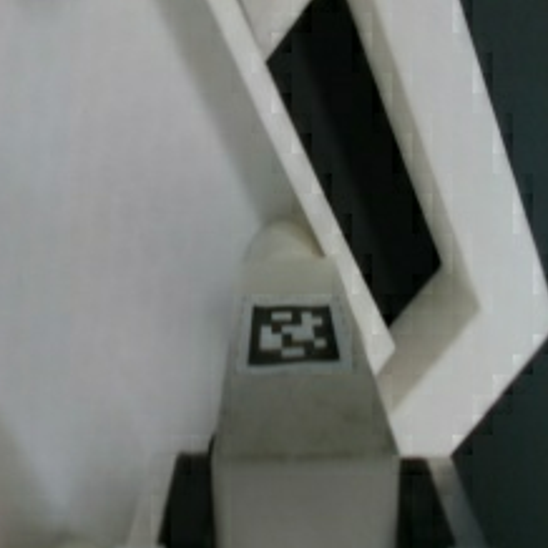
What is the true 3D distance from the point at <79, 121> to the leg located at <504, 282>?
Approx. 146 mm.
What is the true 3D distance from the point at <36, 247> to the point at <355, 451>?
Approx. 132 mm.
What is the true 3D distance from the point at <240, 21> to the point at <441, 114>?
Approx. 60 mm.
